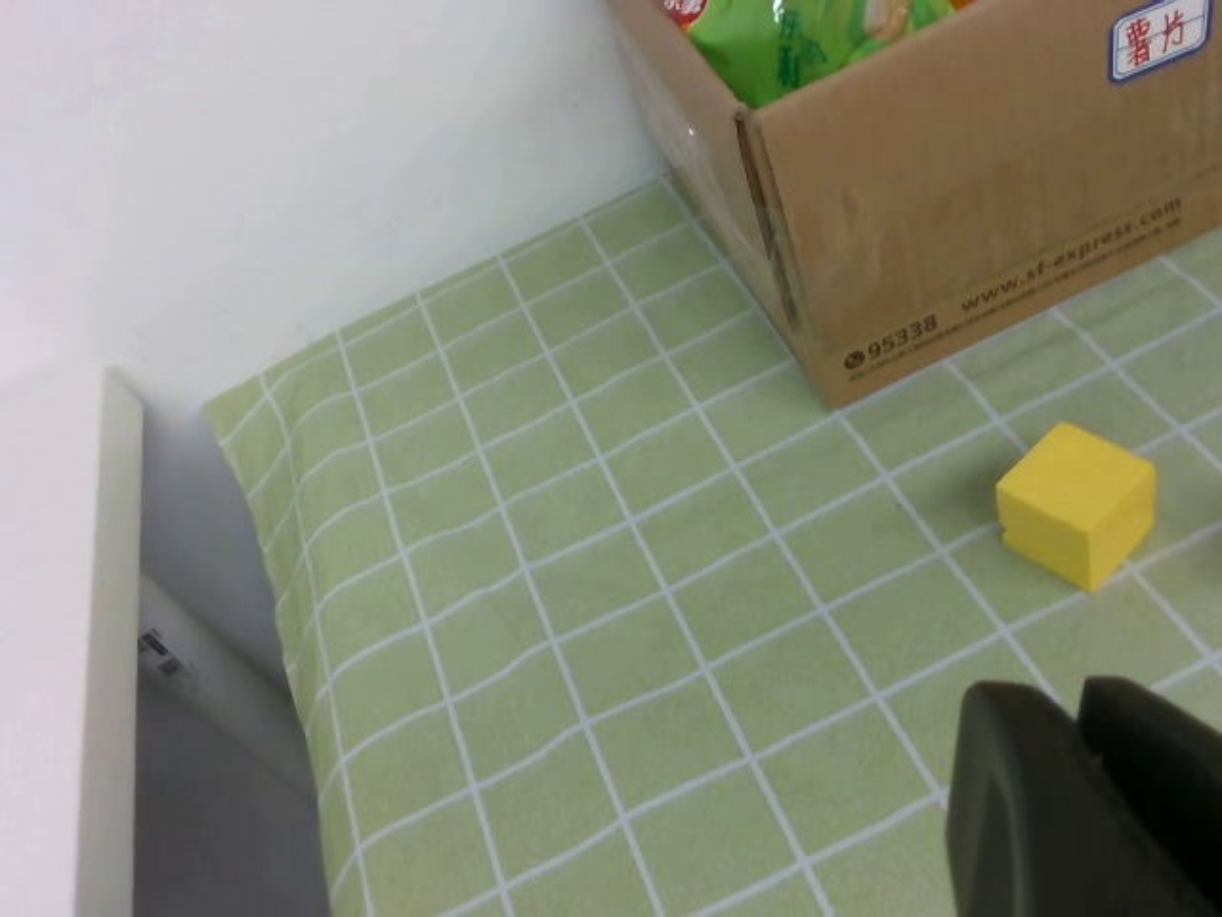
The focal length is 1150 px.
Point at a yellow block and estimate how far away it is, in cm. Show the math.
Position in the image: (1077, 503)
Edges: (1012, 468), (1143, 540)
Span in the image = √((1143 - 1012)² + (540 - 468)²) = 149 px
Physical span ≈ 5.1 cm
Depth = focal length × physical span / span in the image = 1150 × 5.1 / 149 = 39.4 cm
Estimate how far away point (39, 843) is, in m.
0.438
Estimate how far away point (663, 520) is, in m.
0.481
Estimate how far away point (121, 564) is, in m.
0.552
